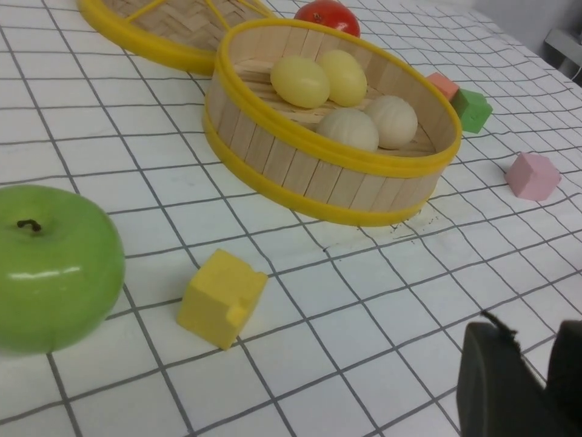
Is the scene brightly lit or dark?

The scene is brightly lit.

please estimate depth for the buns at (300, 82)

~0.459m

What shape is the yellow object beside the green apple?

Roughly a cube

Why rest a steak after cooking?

Resting helps the meat keep its juices when it is cut.

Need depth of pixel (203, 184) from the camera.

~0.411m

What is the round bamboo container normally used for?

Steaming

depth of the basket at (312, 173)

~0.401m

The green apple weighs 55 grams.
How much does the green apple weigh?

The green apple weighs 55 grams.

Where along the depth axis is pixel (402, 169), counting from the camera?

~0.404m

